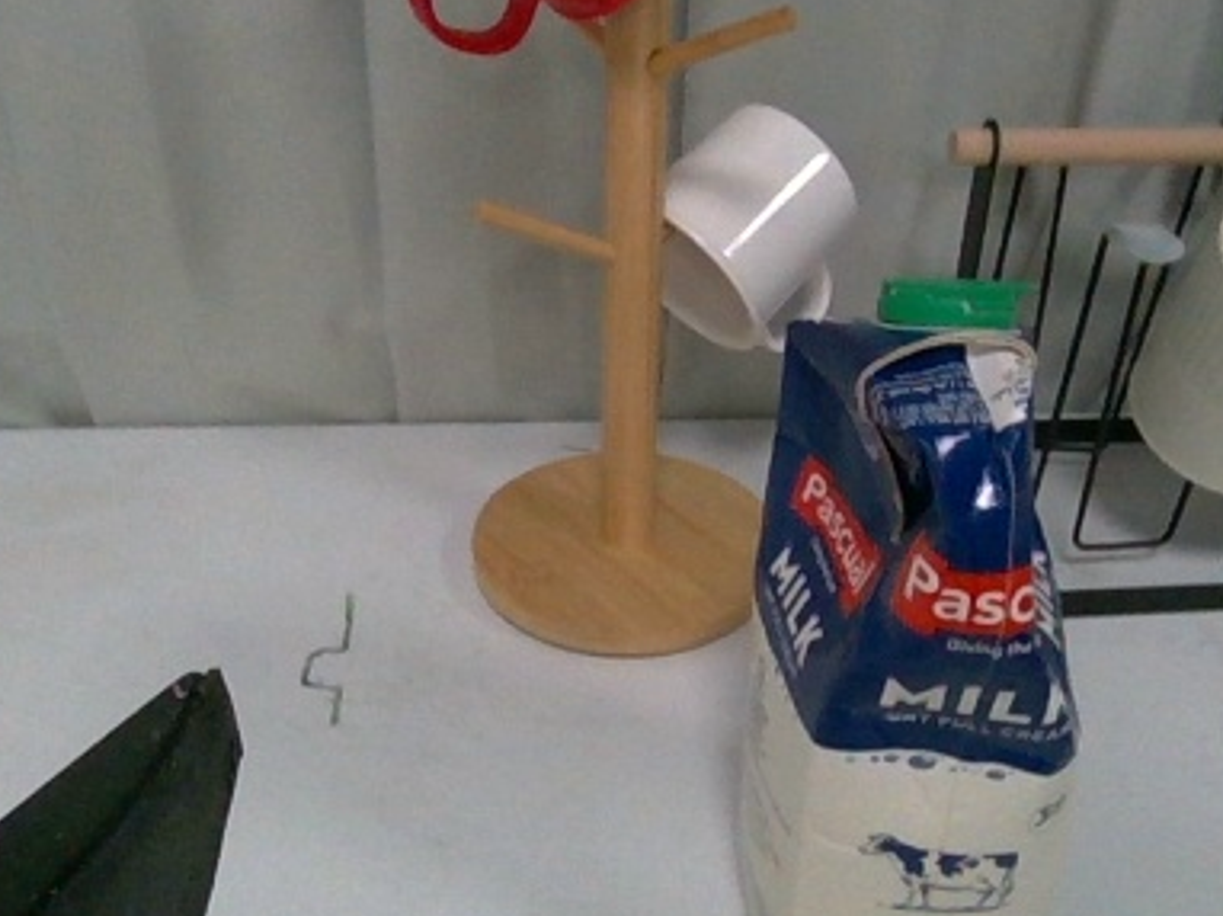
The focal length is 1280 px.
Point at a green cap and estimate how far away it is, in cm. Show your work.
Pixel: (914, 302)
Edge pixels: (882, 300), (1016, 305)
Apparent size = sqrt((1016 - 882)^2 + (305 - 300)^2) = 134 px
Actual size ≈ 3.0 cm
Distance = focal length * actual size / apparent size = 1280 * 3.0 / 134 = 28.7 cm
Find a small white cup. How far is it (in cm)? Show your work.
Pixel: (763, 203)
Edge pixels: (719, 344), (784, 113)
Apparent size = sqrt((784 - 719)^2 + (344 - 113)^2) = 240 px
Actual size ≈ 9.0 cm
Distance = focal length * actual size / apparent size = 1280 * 9.0 / 240 = 48.0 cm
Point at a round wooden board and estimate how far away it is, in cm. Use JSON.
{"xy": [558, 581], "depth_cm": 49.4}
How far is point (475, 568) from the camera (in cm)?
50.1
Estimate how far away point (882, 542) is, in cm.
27.5
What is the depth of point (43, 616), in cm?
49.3
